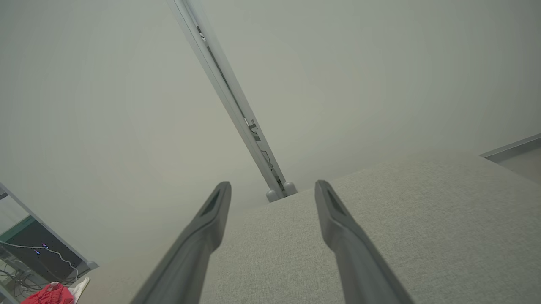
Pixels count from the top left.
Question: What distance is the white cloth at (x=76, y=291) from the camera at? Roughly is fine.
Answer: About 0.50 m

